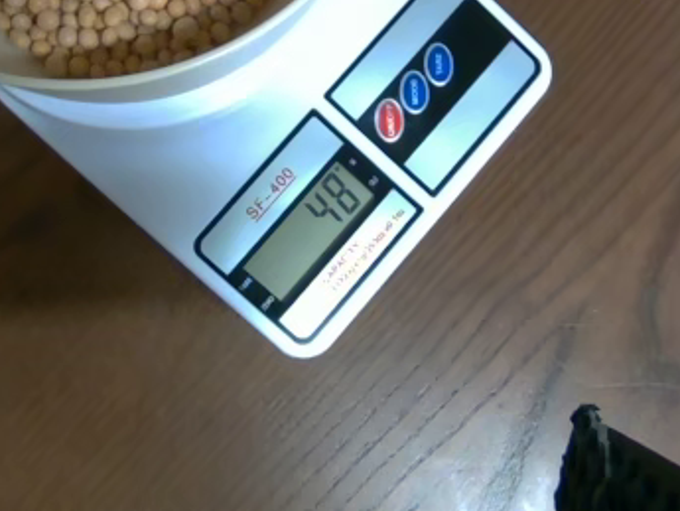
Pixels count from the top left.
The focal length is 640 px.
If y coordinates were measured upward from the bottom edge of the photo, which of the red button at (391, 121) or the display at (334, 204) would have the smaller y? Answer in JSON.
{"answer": "the display"}
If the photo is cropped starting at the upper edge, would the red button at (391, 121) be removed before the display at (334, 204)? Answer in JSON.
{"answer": "yes"}
